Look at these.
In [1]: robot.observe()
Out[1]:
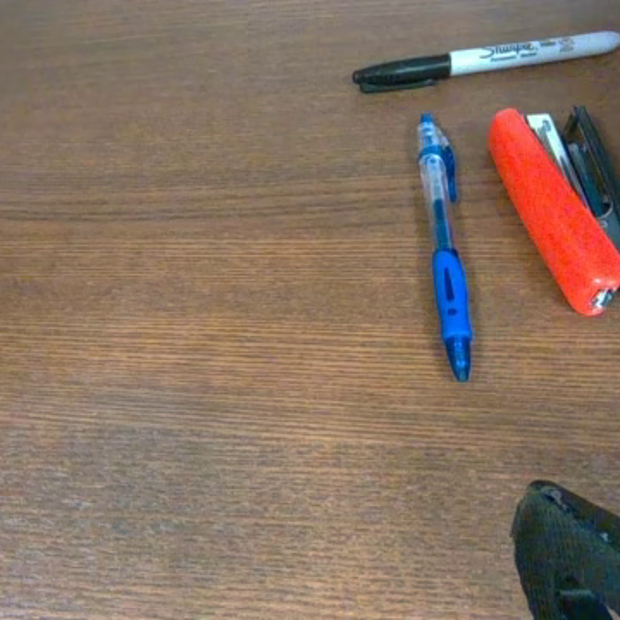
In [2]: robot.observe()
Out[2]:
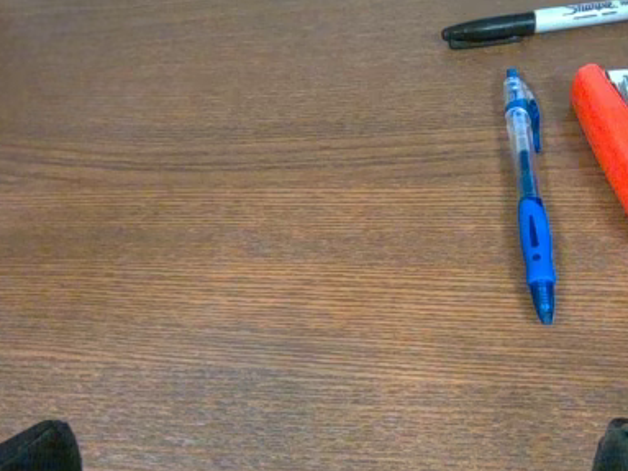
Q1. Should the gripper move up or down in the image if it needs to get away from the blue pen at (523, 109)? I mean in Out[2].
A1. down

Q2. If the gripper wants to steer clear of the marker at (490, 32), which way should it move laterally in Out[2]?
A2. left

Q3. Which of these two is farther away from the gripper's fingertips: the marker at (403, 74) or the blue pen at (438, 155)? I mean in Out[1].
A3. marker

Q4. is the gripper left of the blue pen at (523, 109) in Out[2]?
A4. Yes.

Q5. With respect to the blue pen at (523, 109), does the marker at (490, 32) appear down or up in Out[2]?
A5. up

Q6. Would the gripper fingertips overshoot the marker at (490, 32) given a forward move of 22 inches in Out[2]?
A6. Yes.

